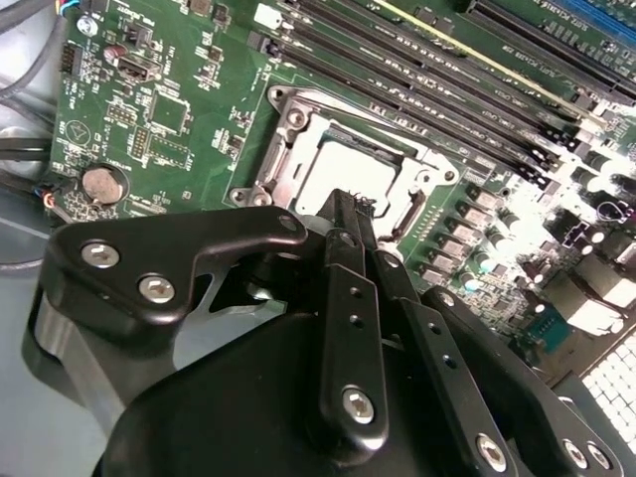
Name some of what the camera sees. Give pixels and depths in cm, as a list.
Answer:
- cpu (344,169): 19.2 cm
- cover (287,139): 19.0 cm

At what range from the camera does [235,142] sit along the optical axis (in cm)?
19.4

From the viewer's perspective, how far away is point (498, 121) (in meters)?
0.186

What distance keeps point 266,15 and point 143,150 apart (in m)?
0.092

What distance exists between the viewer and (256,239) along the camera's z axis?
10.0cm

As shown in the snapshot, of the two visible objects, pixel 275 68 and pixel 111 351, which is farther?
pixel 275 68

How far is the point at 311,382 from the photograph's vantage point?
6.9 cm

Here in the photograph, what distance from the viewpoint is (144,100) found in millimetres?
186

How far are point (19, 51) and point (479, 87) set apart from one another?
0.725 ft

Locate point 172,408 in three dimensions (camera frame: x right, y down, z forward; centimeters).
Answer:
(-2.1, 2.5, 5.8)

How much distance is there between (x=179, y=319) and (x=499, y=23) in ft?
0.556

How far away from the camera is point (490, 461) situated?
0.206ft

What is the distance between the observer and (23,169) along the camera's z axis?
21.8 cm

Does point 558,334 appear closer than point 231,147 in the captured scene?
No

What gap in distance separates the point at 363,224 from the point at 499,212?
10.2 cm

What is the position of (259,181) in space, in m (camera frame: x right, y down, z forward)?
(-0.029, -0.028, 0.198)

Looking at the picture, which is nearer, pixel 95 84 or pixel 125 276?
pixel 125 276

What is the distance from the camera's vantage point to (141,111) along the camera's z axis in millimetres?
188
